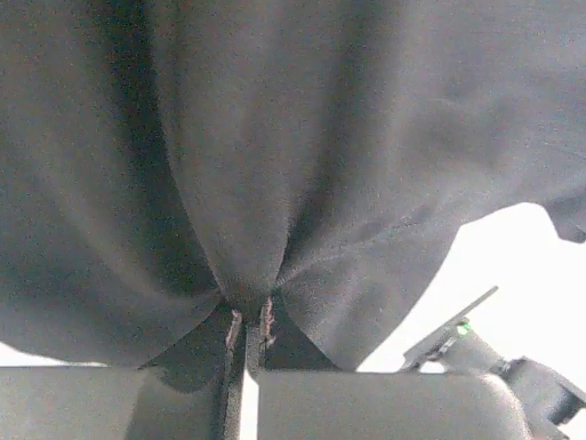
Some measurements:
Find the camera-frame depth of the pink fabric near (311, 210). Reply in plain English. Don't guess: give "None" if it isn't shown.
None
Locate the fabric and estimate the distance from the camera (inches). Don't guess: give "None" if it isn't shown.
(286, 138), 4.8 in
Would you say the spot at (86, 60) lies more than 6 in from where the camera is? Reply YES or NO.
NO
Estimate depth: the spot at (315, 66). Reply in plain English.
It's roughly 4.5 in from the lens.
